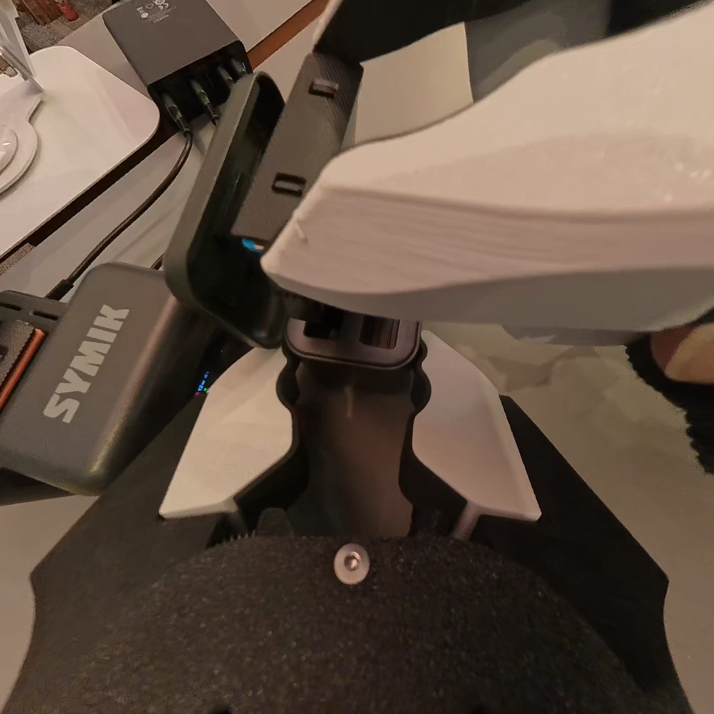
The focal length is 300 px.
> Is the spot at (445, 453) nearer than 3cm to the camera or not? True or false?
false
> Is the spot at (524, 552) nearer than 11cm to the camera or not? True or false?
true
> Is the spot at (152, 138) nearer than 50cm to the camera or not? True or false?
true
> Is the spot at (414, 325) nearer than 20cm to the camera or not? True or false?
true
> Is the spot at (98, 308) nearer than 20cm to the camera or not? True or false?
true
